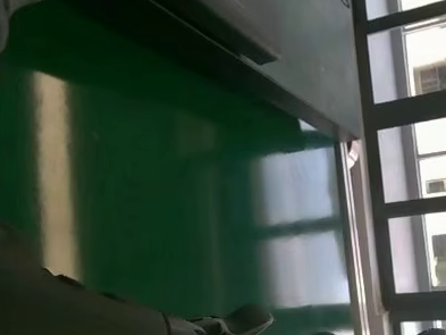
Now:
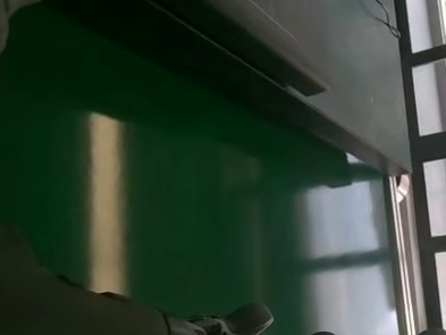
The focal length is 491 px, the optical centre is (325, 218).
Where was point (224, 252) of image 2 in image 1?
[179, 218]
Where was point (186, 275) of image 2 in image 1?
[142, 240]
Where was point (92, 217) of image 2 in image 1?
[46, 184]
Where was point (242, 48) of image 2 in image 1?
[193, 16]
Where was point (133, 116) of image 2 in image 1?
[81, 77]
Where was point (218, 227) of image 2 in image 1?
[173, 194]
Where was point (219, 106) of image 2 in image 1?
[171, 73]
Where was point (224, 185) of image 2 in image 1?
[178, 152]
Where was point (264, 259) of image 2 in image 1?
[219, 224]
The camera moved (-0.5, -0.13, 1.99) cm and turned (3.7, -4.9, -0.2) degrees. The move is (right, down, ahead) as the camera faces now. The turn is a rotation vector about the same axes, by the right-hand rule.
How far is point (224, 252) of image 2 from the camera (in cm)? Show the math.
Match in image 1: (179, 218)
Lens distortion: small
Without the rotation = (179, 218) rotated by (-3.7, 4.9, 0.2) degrees = (223, 249)
Shift in y = 249 - 252 = -3 px, too small to triangulate
Depth: about 40.7 cm
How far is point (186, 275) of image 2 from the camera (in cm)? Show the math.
Match in image 1: (142, 240)
Lens distortion: small
Without the rotation = (142, 240) rotated by (-3.7, 4.9, 0.2) degrees = (188, 270)
Shift in y = 270 - 275 = -5 px, too small to triangulate
Depth: about 36.8 cm
